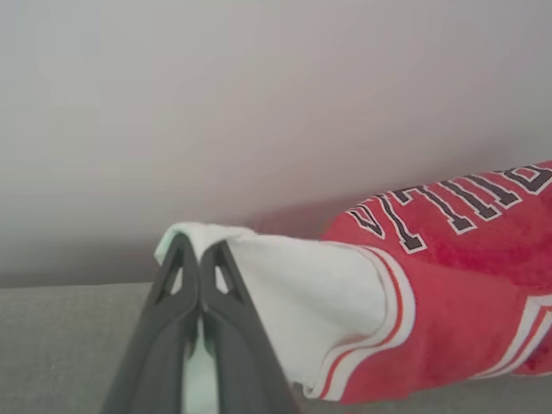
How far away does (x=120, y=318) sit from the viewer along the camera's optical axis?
0.234 meters

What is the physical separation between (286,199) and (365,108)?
0.101m

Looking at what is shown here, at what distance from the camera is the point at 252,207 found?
356 millimetres

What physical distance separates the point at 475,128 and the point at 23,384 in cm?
36.8

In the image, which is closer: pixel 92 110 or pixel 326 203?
pixel 92 110

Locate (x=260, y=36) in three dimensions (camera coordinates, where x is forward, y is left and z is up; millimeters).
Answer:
(260, 10, 116)

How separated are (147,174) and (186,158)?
34mm

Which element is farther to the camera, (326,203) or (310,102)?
(326,203)

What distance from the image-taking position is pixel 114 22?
0.222 meters

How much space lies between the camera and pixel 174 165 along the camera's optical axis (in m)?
0.296

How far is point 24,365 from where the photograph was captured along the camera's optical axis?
19.4 cm

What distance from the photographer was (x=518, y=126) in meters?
0.358

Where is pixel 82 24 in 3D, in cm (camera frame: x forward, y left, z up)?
(21.6, 11.8, 11.3)

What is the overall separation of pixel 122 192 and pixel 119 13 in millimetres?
144

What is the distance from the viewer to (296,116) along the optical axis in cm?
29.7

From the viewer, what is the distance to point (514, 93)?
34.6 cm

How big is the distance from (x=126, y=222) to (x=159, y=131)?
10.8 cm

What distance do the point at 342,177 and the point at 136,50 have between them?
19.7 cm

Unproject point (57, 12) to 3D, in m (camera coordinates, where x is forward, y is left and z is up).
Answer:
(0.207, 0.130, 0.117)

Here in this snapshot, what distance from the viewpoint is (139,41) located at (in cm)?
23.3
